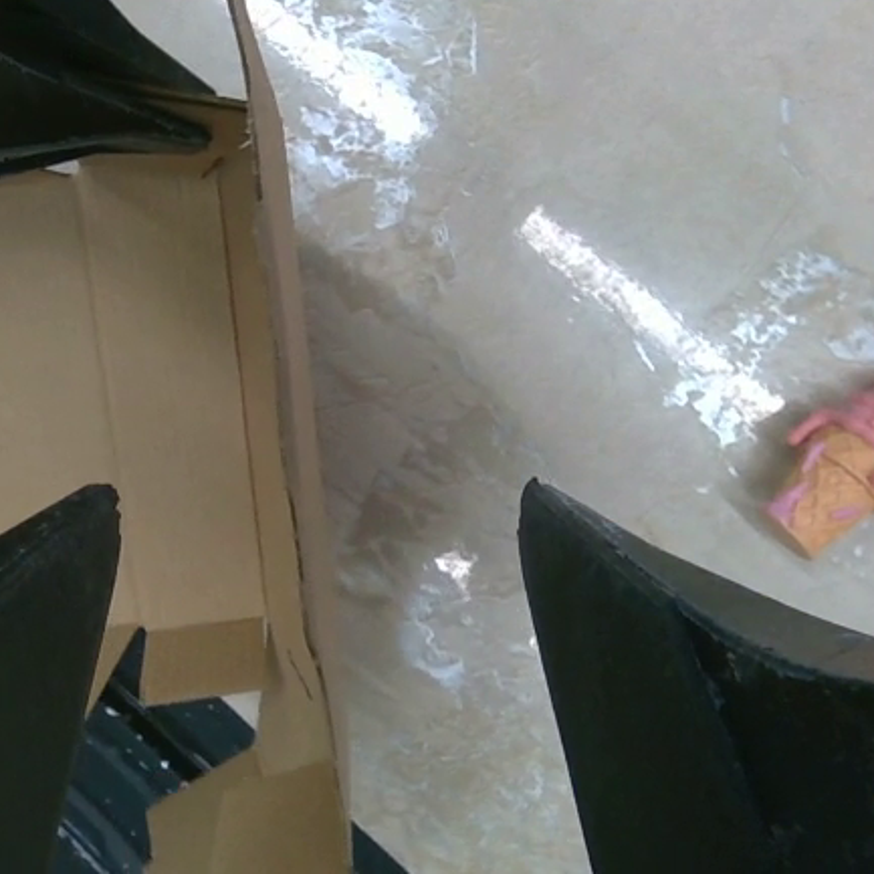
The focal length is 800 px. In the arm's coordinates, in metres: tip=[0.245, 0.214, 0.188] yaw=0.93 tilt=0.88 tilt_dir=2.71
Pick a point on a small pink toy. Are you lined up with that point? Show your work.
Small pink toy: pixel (868, 455)
Spot straight below the gripper: (424, 436)
Offset right in the picture ≈ 0.148 m
Offset up in the picture ≈ -0.001 m
Picture right, in the arm's axes = (cos(yaw), sin(yaw)) = (cos(0.93), sin(0.93)) = (0.598, 0.802)
Picture up, in the arm's axes = (-sin(yaw), cos(yaw)) = (-0.802, 0.598)
Move = offset right × picture right + offset up × picture up = 0.148 × (0.598, 0.802) + (-0.001) × (-0.802, 0.598) = (0.089, 0.118) m
New position = tip + move = (0.245, 0.214) + (0.089, 0.118) = (0.334, 0.332) m
Distance to move = √(0.089² + 0.118²) = 0.148 m
Lined up (within 0.02 m)? 0.148 ≥ 0.02, so no
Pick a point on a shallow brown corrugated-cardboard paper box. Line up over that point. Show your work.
Shallow brown corrugated-cardboard paper box: pixel (13, 344)
Spot straight below the gripper: (424, 436)
Offset right in the picture ≈ -0.132 m
Offset up in the picture ≈ 0.034 m
Picture right, in the arm's axes = (cos(yaw), sin(yaw)) = (cos(0.93), sin(0.93)) = (0.598, 0.802)
Picture up, in the arm's axes = (-sin(yaw), cos(yaw)) = (-0.802, 0.598)
Move = offset right × picture right + offset up × picture up = -0.132 × (0.598, 0.802) + 0.034 × (-0.802, 0.598) = (-0.106, -0.086) m
New position = tip + move = (0.245, 0.214) + (-0.106, -0.086) = (0.139, 0.128) m
Distance to move = √((-0.106)² + (-0.086)²) = 0.136 m
Lined up before moving (within 0.02 m)? 0.136 ≥ 0.02, so no
